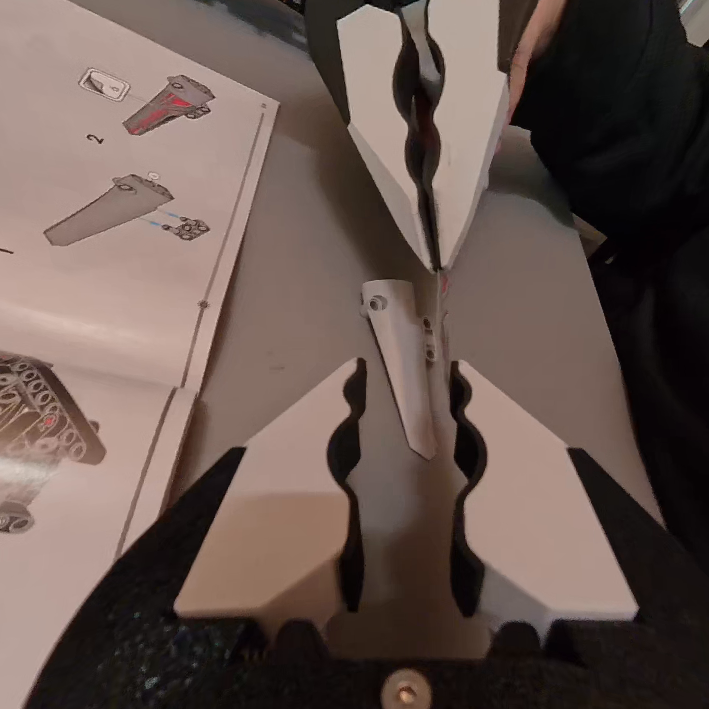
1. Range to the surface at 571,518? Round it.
0.07 meters
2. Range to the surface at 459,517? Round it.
0.07 meters
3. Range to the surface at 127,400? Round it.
0.13 meters
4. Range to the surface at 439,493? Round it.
0.17 meters
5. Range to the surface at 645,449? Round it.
0.23 meters
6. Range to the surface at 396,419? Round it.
0.18 meters
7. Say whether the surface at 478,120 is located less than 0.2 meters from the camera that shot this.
Yes
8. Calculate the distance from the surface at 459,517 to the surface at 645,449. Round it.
0.22 meters
